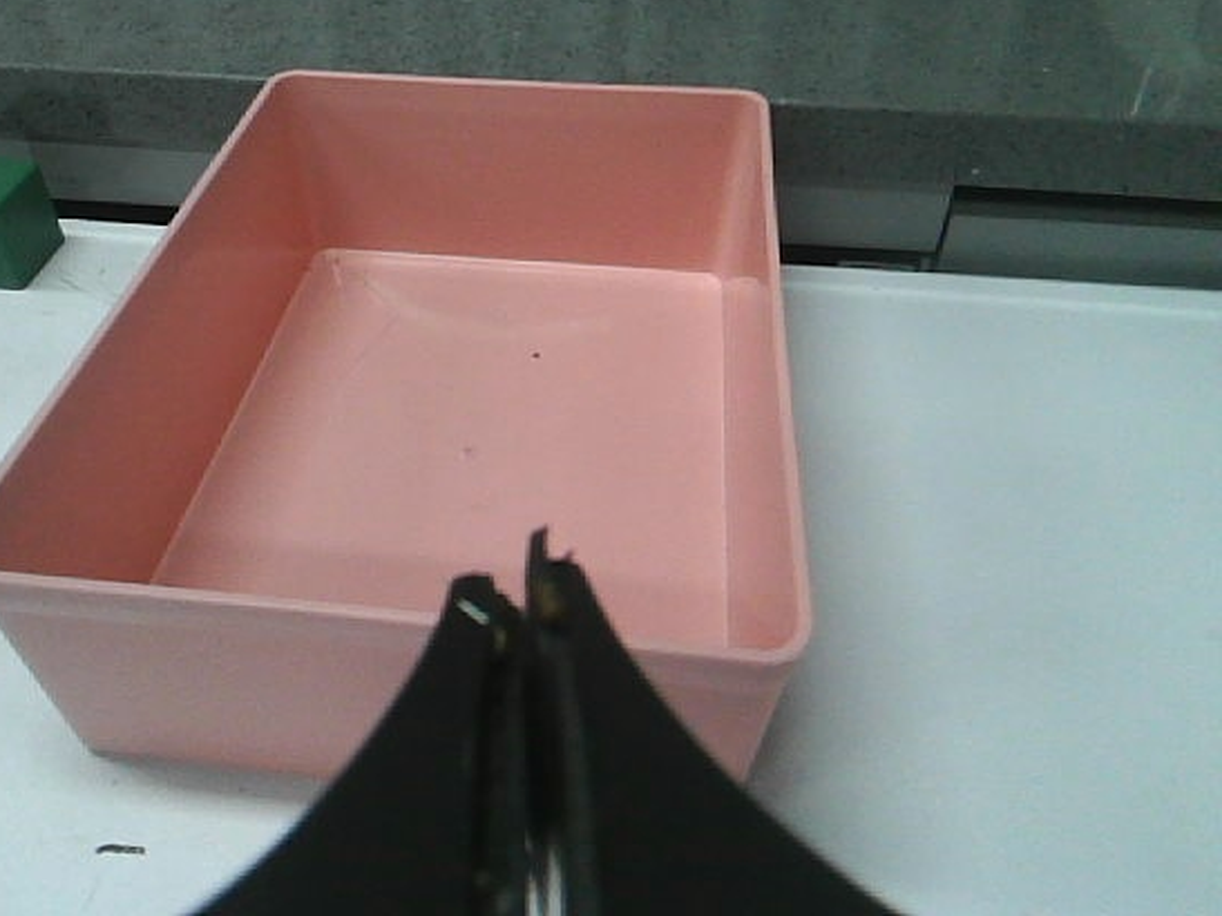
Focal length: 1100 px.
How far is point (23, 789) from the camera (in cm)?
36.7
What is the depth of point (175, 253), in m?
0.436
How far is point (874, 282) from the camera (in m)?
0.569
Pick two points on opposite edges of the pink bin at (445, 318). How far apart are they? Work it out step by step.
Actual size: about 24.0 cm
Edge pixels: (32, 424), (789, 424)
Size in the image = 789 - 32 = 757 px
